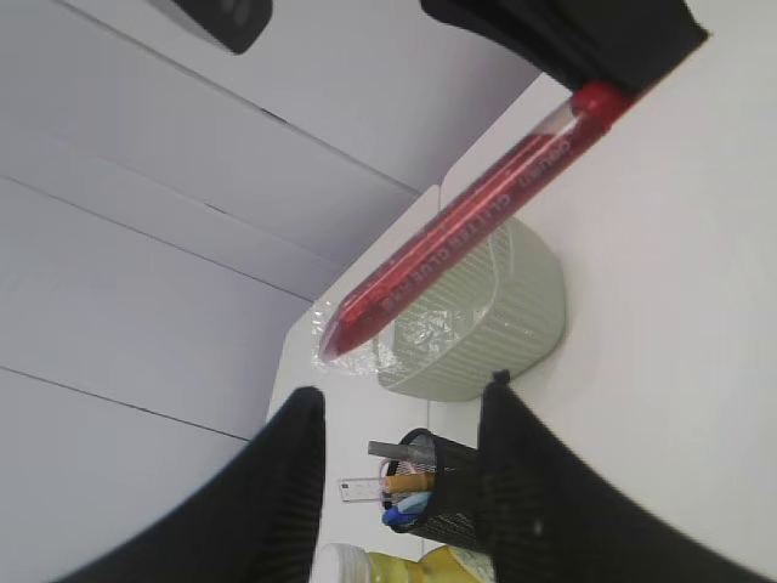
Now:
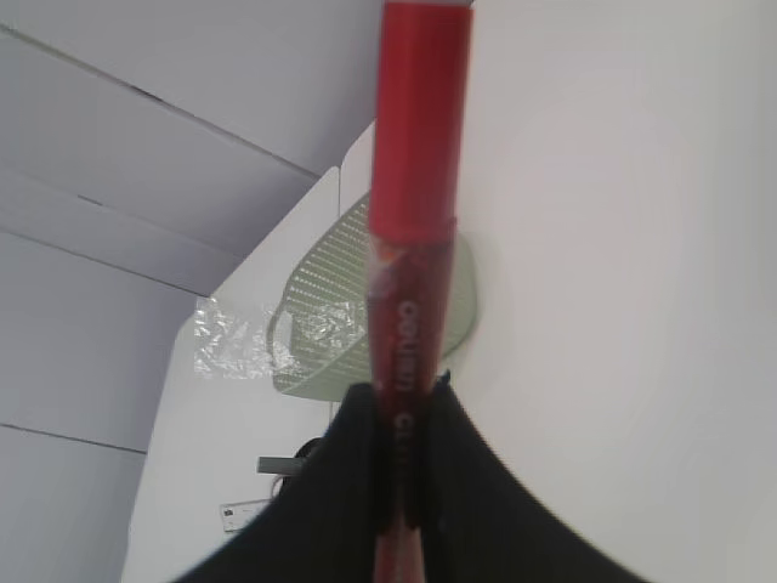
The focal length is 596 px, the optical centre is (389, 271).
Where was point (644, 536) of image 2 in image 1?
[714, 532]
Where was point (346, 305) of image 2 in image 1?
[444, 313]
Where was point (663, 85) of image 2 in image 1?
[753, 122]
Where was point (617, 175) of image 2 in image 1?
[706, 204]
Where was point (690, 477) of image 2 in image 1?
[759, 482]
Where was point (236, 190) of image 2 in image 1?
[342, 203]
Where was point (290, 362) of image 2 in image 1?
[393, 362]
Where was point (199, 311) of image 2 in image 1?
[316, 312]
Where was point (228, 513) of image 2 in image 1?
[345, 486]
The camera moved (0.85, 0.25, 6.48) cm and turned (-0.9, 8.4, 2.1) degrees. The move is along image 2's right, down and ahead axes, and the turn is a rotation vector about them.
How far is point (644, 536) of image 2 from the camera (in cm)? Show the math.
In image 1: (714, 532)
Lens distortion: small
Corrected for the turn = (714, 532) rotated by (0.9, -8.4, -2.1) degrees = (615, 495)
Shift in y = 495 − 536 = -41 px
Pixels from centre = 495 − 271 = 224 px
Depth = (focal length × move down − pixels from centre × move ahead) / shift = (596 × 0.25 − 224 × 6.48) / (-41) = (149 − 1451.52) / (-41) = -1302.52 / (-41) = 31.8 cm
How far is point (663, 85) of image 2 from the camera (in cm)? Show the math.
In image 1: (753, 122)
Lens distortion: small
Corrected for the turn = (753, 122) rotated by (0.9, -8.4, -2.1) degrees = (638, 112)
Shift in y = 112 − 85 = 27 px
Pixels from centre = 112 − 271 = -159 px
Depth = (focal length × move down − pixels from centre × move ahead) / shift = (596 × 0.25 − (-159) × 6.48) / 27 = (149 − (-1030.32)) / 27 = 1179.32 / 27 = 43.7 cm
